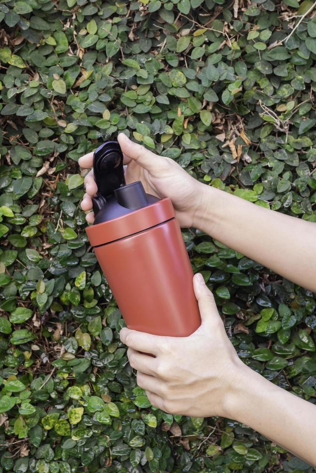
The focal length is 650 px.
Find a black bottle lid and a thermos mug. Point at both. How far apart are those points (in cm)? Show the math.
Black bottle lid: at (115, 185), depth ≈ 73.5 cm
Thermos mug: at (141, 251), depth ≈ 66.2 cm
Gap across the image ≈ 7.9 cm
Depth gap = 73.5 − 66.2 = 7.3 cm
Distance = √(gap across the image² + depth gap²) = √(7.9² + 7.3²) = 10.8 cm
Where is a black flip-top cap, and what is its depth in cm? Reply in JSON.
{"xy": [108, 168], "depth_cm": 72.1}
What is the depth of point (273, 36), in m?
0.854
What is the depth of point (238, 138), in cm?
87.2
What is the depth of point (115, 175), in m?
0.732
